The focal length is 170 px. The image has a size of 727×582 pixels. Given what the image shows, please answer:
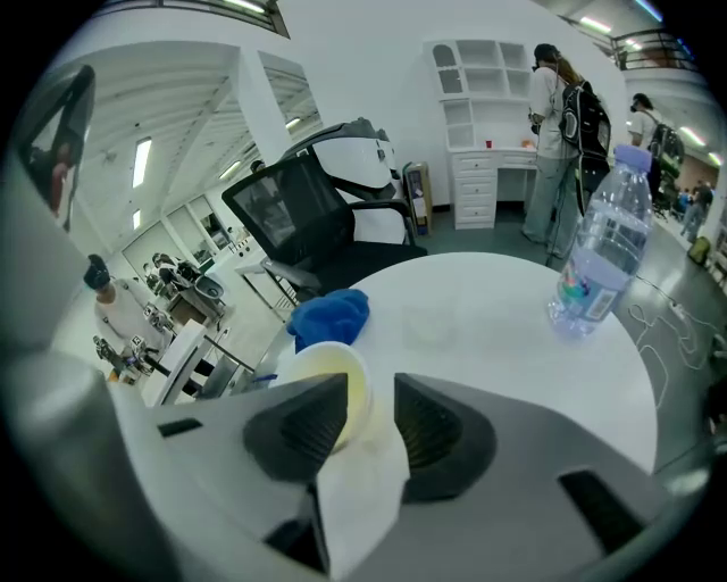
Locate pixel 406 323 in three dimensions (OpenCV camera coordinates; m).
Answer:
(0.047, 0.045, 0.220)

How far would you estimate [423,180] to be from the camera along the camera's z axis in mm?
1266

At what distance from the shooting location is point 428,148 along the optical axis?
4.909ft

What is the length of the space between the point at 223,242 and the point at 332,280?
6.40m

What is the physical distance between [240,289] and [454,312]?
346.2cm

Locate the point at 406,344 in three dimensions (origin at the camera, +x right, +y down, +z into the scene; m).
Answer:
(0.043, 0.067, 0.198)

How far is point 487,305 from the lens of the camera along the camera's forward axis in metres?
0.20

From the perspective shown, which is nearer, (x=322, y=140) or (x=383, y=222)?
(x=322, y=140)

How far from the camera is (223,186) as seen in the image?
408.9 centimetres

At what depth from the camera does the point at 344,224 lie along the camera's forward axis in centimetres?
84.4

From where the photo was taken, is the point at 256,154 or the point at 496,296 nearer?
the point at 496,296

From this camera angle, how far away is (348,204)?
82.1 centimetres

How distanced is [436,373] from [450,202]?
225.9cm

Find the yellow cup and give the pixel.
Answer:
(323, 370)

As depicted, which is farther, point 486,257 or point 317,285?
point 317,285

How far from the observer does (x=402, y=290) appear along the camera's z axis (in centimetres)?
26.6

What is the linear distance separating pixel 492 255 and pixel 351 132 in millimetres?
903

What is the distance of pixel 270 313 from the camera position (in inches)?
70.45
